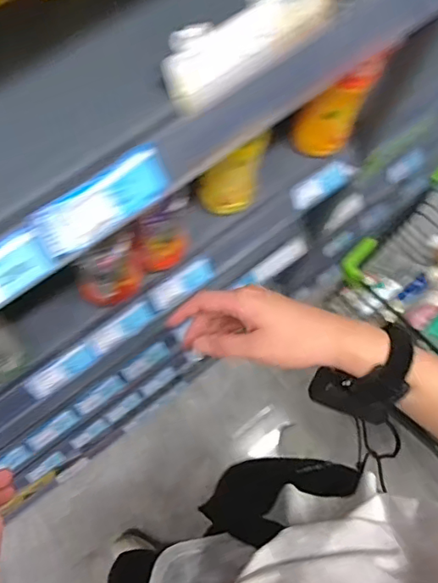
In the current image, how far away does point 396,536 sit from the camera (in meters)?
0.425

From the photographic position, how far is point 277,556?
405 mm

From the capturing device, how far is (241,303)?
0.442 metres

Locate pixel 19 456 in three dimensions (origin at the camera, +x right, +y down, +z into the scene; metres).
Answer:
(-0.309, 0.254, 0.753)

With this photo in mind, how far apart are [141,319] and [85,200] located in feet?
0.954

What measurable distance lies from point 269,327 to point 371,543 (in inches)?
7.57

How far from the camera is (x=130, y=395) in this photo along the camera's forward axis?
3.454ft

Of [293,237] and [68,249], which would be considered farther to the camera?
[293,237]

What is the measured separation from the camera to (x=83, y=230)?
13.14 inches

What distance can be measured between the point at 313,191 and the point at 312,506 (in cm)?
37.6

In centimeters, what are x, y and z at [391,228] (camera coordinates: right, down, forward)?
(41.0, -15.0, 125.1)

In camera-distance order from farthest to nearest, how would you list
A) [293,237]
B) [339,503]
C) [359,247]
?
[359,247] > [293,237] > [339,503]

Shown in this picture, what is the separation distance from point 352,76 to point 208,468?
1114mm

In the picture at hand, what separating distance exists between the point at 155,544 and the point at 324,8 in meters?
1.354

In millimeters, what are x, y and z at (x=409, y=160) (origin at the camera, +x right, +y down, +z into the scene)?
(348, -240, 968)

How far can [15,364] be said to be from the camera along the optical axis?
19.88 inches

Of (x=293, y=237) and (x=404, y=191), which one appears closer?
(x=293, y=237)

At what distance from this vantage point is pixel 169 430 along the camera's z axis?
147.3cm

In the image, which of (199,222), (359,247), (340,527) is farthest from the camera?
(359,247)

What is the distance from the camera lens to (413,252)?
46.51 inches

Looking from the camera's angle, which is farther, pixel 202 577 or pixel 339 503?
pixel 339 503

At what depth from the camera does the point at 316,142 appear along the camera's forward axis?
634 mm

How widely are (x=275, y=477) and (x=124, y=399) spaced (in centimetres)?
47.2
